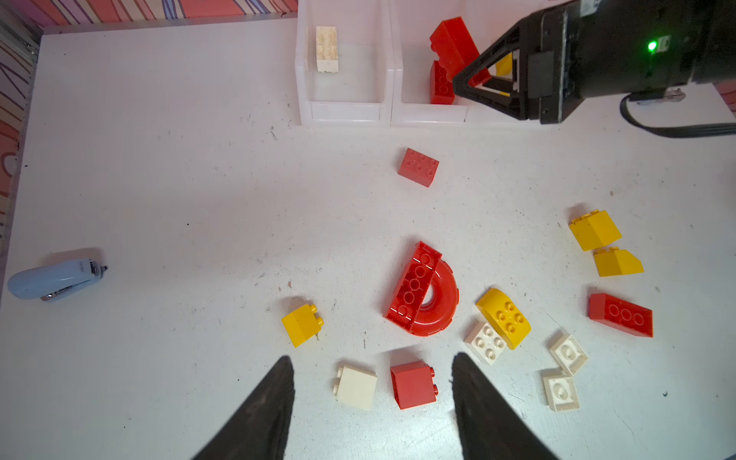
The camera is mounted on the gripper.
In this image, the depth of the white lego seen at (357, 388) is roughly 27.3 cm.
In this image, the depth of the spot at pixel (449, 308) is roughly 31.1 cm.
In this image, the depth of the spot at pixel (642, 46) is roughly 15.9 cm.
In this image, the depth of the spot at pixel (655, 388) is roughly 31.5 cm.
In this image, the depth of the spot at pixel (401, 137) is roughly 38.2 cm.
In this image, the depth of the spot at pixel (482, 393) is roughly 7.3 cm.
